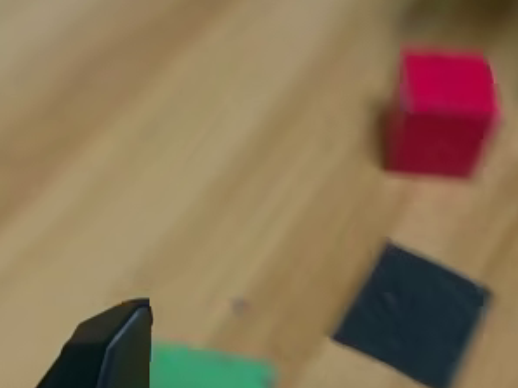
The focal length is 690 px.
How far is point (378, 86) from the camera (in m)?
0.34
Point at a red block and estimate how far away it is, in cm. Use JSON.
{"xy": [444, 117], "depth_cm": 27.9}
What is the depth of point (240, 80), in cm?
33.6
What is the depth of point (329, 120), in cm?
32.3
